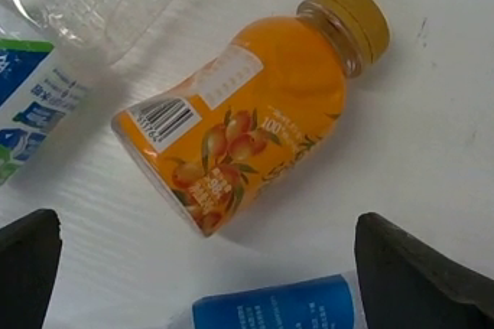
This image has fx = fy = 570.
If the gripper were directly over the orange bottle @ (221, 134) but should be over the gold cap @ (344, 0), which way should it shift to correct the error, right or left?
Right.
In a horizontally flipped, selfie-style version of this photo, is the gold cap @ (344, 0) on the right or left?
Left.
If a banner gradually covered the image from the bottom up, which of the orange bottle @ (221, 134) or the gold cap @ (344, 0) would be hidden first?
The orange bottle.
